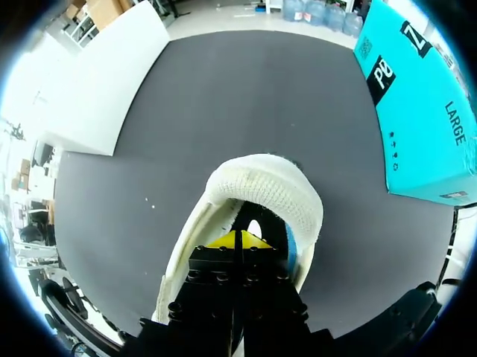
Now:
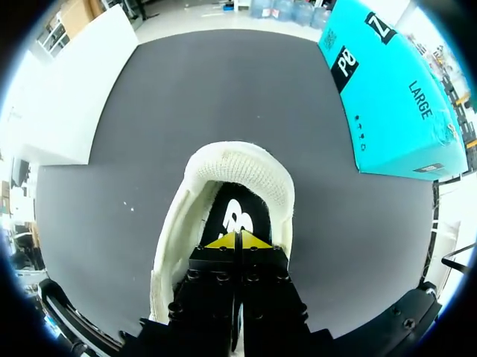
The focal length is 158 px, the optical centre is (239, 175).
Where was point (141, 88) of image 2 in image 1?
[171, 85]
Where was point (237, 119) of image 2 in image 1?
[270, 126]
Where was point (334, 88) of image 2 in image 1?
[369, 100]
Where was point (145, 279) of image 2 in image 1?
[156, 276]
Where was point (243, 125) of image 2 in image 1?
[276, 133]
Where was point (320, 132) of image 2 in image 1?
[354, 146]
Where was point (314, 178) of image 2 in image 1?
[344, 195]
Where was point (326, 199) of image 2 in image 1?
[353, 219]
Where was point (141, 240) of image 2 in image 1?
[158, 239]
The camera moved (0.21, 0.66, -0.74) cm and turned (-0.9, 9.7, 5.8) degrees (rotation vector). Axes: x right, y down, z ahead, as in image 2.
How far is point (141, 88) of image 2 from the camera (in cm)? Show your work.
In image 1: (171, 85)
Lens distortion: too large to triangulate
Depth ≈ 19.1 cm
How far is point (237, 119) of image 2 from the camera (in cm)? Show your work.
In image 1: (270, 126)
Lens distortion: small
Corrected for the turn = (270, 126) rotated by (0.9, -9.7, -5.8) degrees = (238, 123)
Disparity in y = 123 − 119 = 4 px, too small to triangulate
Depth ≈ 18.1 cm
